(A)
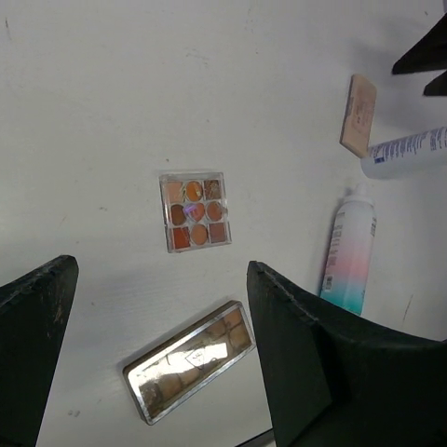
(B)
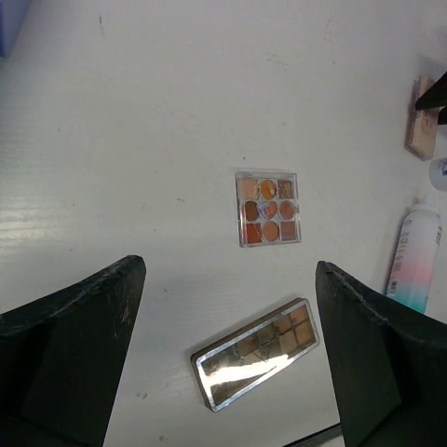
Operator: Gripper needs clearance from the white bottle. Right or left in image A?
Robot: left
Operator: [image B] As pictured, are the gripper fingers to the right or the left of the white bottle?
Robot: left
